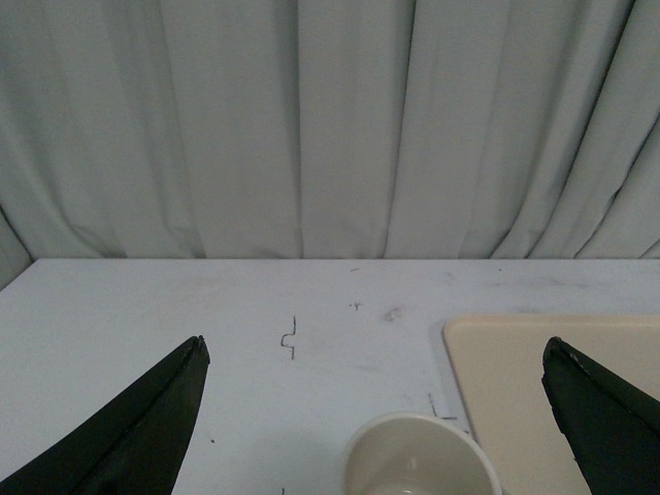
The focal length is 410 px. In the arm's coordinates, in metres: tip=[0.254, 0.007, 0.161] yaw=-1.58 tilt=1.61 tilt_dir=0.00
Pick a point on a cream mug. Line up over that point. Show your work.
Cream mug: pixel (418, 458)
Spot straight below the gripper: below the picture
Error right in the picture ≈ 0.061 m
Error up in the picture ≈ 0.118 m
Picture right, in the arm's axes = (cos(yaw), sin(yaw)) = (cos(-1.58), sin(-1.58)) = (-0.009, -1.000)
Picture up, in the arm's axes = (-sin(yaw), cos(yaw)) = (1.000, -0.009)
Move = error right * picture right + error up * picture up = 0.061 * (-0.009, -1.000) + 0.118 * (1.000, -0.009) = (0.117, -0.062) m
Goal = tip + move = (0.254, 0.007) + (0.117, -0.062) = (0.371, -0.055) m
Length of the move = sqrt(0.117^2 + (-0.062)^2) = 0.132 m
Lined up before the move (within 0.02 m)? 0.132 >= 0.02, so no
